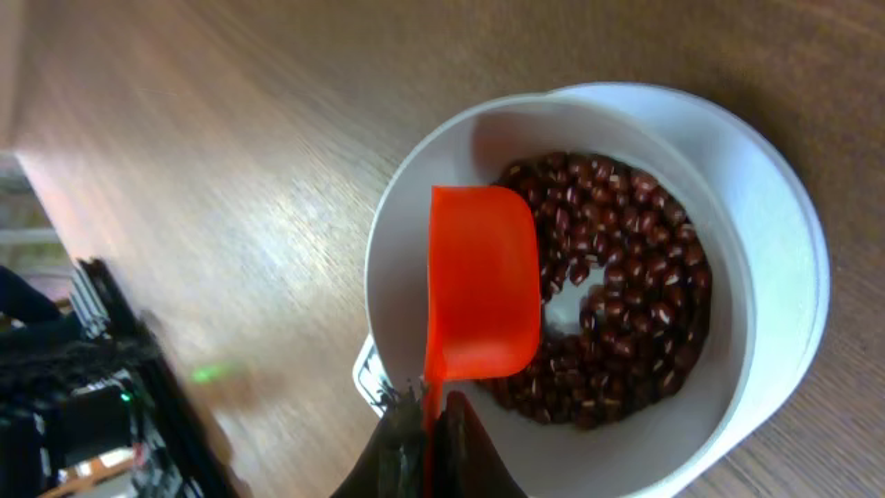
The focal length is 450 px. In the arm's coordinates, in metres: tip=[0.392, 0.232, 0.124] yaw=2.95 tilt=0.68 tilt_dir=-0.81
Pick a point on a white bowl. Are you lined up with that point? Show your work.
White bowl: at (610, 461)
Spot straight below the gripper: (568, 331)
Error right in the picture ≈ 0.023 m
Error up in the picture ≈ -0.031 m
Picture right, in the arm's axes = (cos(yaw), sin(yaw)) = (cos(2.95), sin(2.95)) = (-0.982, 0.190)
Picture up, in the arm's axes = (-sin(yaw), cos(yaw)) = (-0.190, -0.982)
Move = error right · picture right + error up · picture up = 0.023 · (-0.982, 0.190) + (-0.031) · (-0.190, -0.982) = (-0.017, 0.035) m
Goal = tip + move = (0.392, 0.232) + (-0.017, 0.035) = (0.375, 0.267) m
Distance to move = √((-0.017)² + 0.035²) = 0.039 m
Lined up (within 0.02 m)? 0.039 ≥ 0.02, so no
